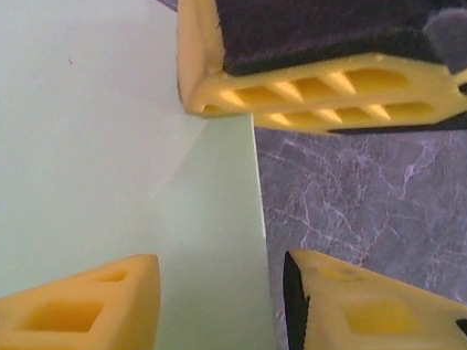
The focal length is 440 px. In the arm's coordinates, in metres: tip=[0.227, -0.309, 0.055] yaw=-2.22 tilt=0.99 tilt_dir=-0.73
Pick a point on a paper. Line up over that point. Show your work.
Paper: at (43, 156)
Where the gripper would land: (209, 292)
Gap right in the picture: about -0.055 m
Gap up in the picture: about 0.044 m
Picture right, in the arm's axes = (cos(yaw), sin(yaw)) = (cos(-2.22), sin(-2.22)) = (-0.605, -0.797)
Picture up, in the arm's axes = (-sin(yaw), cos(yaw)) = (0.797, -0.605)
Move = gap right * picture right + gap up * picture up = -0.055 * (-0.605, -0.797) + 0.044 * (0.797, -0.605) = (0.068, 0.017) m
New position = tip + move = (0.227, -0.309) + (0.068, 0.017) = (0.295, -0.292) m
Length of the move = sqrt(0.068^2 + 0.017^2) = 0.070 m
Lined up before the move (within 0.02 m)? 0.070 >= 0.02, so no
